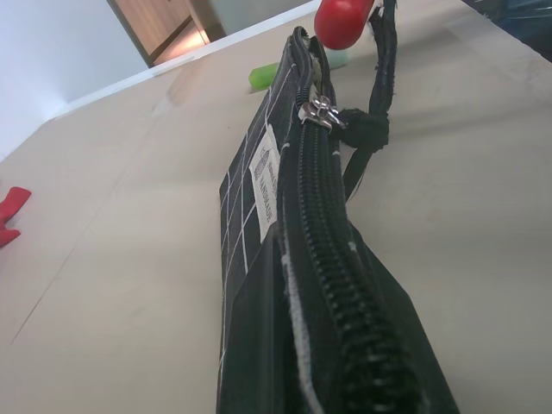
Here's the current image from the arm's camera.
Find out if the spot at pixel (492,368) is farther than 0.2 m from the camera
no
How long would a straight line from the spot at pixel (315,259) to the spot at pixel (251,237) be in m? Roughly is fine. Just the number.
0.08
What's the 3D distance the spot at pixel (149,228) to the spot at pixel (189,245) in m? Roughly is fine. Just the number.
0.06
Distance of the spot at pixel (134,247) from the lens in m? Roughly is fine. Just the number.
0.28
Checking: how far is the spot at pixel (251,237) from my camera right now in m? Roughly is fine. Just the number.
0.14
